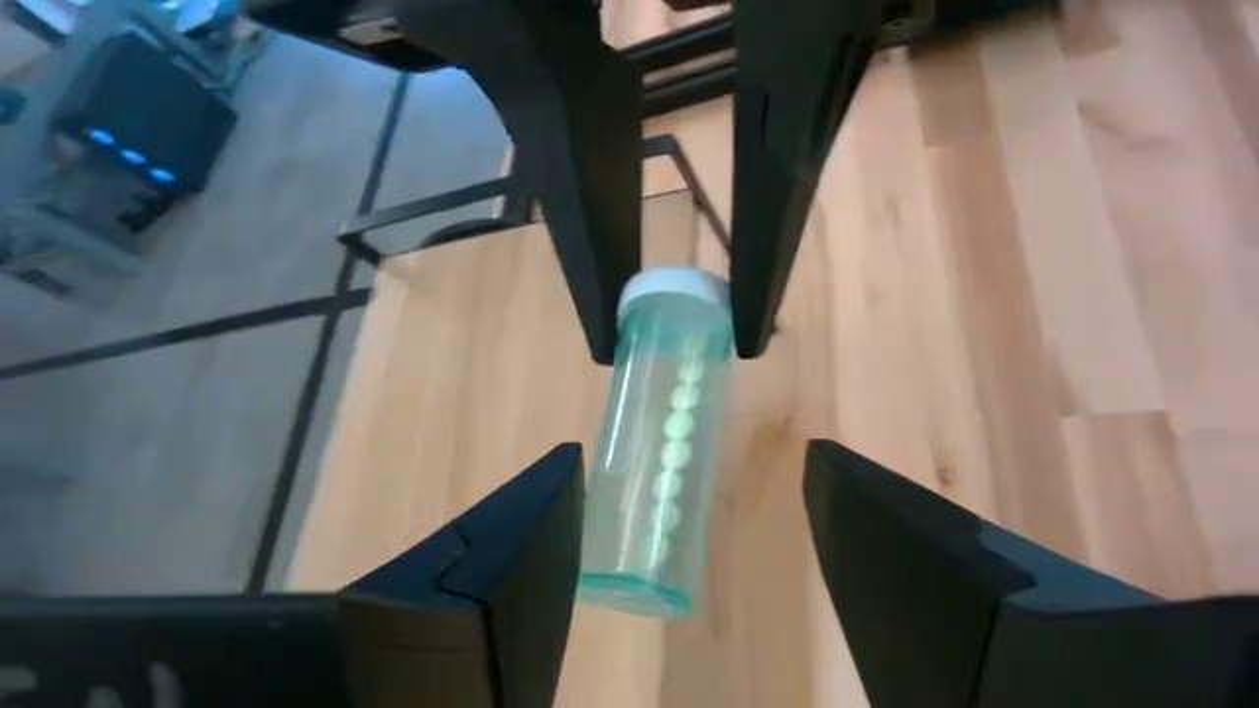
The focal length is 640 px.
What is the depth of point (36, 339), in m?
2.809
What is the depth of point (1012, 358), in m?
0.345
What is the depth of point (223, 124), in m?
2.813
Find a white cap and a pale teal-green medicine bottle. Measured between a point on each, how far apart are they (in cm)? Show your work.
White cap: pixel (689, 282), depth ≈ 12.6 cm
Pale teal-green medicine bottle: pixel (654, 471), depth ≈ 10.8 cm
Gap across the image ≈ 3.5 cm
Depth gap = 12.6 - 10.8 = 1.8 cm
Distance = sqrt(gap across the image^2 + depth gap^2) = sqrt(3.5^2 + 1.8^2) = 3.9 cm
